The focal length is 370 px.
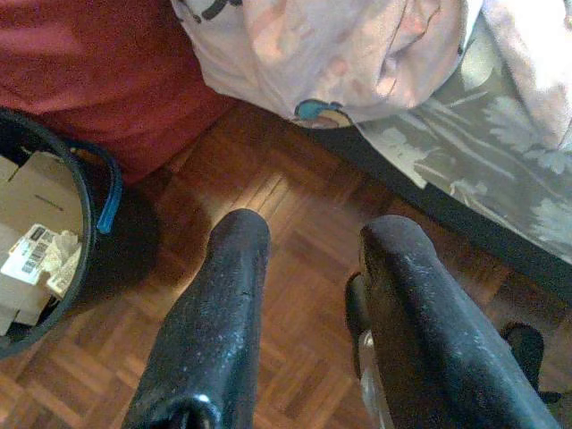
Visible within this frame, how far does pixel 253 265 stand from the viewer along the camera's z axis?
2.97 inches

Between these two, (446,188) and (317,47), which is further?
(446,188)

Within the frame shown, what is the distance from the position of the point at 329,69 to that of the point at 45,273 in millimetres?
505

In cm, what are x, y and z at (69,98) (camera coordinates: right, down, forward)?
(-25.3, -13.5, 42.5)

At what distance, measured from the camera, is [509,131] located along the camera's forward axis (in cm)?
31.1

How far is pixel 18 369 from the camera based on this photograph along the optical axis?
0.728m

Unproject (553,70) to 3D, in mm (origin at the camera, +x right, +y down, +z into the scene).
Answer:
(195, -103, 258)

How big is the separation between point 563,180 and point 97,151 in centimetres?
54.2

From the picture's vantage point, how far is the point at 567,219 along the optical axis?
14.82 inches

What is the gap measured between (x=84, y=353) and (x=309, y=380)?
44.8 centimetres

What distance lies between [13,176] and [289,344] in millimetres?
513

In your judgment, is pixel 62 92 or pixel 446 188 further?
pixel 446 188

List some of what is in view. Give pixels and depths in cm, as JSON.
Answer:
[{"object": "wood floor", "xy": [295, 192], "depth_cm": 69.9}]

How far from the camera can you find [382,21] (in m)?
0.276

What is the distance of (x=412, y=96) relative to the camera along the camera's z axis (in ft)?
1.058

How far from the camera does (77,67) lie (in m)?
0.407

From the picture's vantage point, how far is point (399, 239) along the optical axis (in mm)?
85

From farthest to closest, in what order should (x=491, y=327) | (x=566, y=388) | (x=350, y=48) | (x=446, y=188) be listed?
(x=566, y=388) → (x=446, y=188) → (x=350, y=48) → (x=491, y=327)
